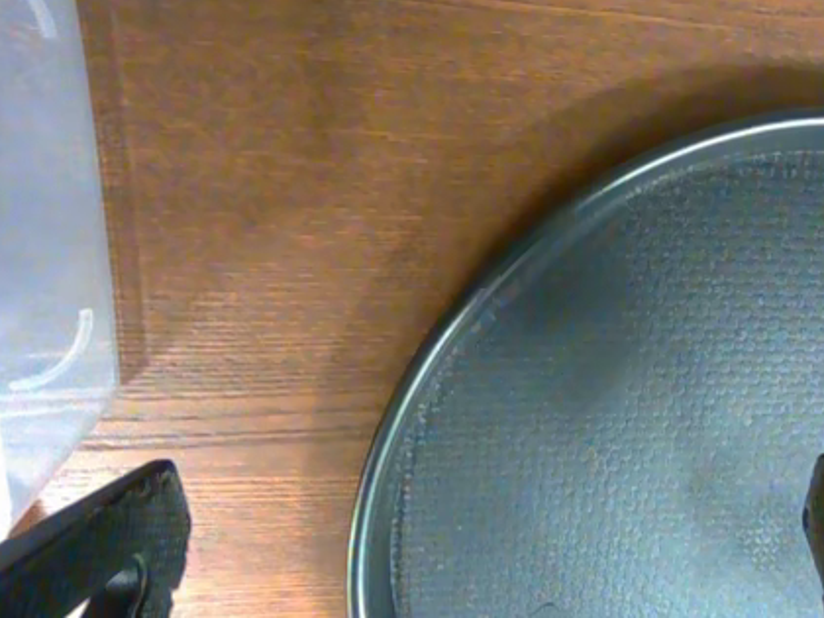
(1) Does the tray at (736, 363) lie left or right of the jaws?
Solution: right
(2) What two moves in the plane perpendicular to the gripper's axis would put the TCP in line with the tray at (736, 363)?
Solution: 99 millimetres right, then 81 millimetres down
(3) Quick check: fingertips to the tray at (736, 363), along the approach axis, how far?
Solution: 150 millimetres
